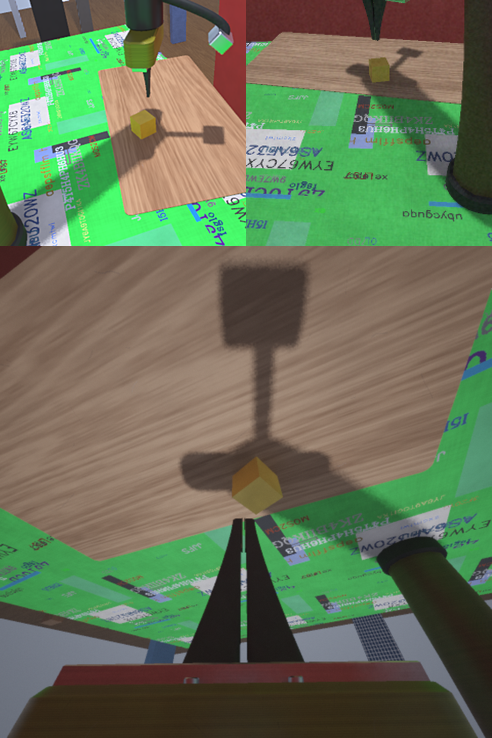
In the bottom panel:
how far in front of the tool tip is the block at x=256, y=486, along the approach Approx. 0.037 m.
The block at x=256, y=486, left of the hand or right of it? I'd say right.
